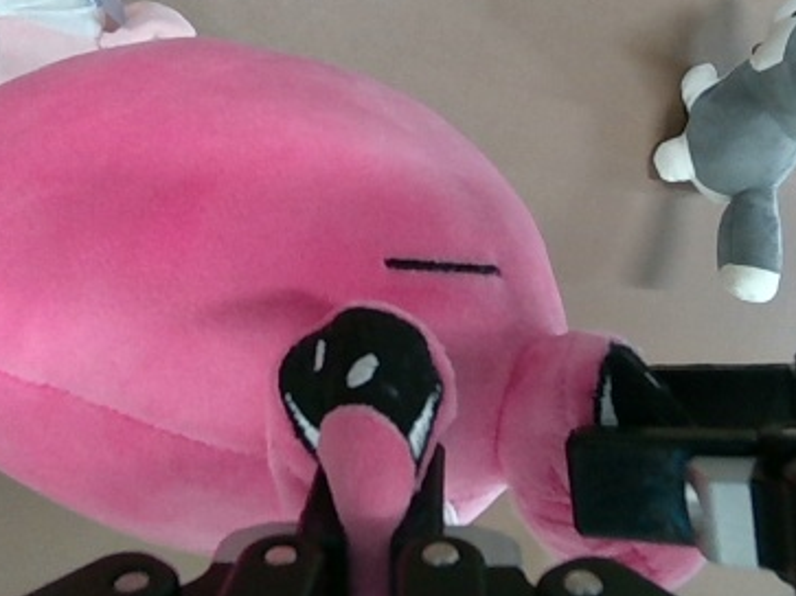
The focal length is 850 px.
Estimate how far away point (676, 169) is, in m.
0.773
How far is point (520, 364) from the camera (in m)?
0.195
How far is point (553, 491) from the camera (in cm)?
18.4
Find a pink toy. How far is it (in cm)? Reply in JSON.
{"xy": [200, 270], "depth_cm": 18.2}
